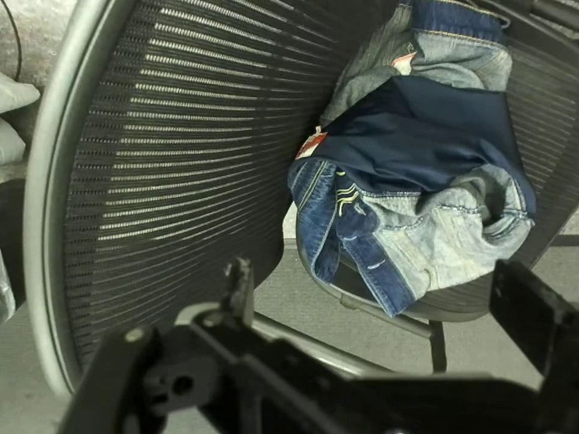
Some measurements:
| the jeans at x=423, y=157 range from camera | 492 mm |
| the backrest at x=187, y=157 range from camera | 390 mm |
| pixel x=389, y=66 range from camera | 655 mm |
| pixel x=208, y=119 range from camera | 379 mm |
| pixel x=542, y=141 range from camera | 733 mm |
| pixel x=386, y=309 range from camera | 740 mm |
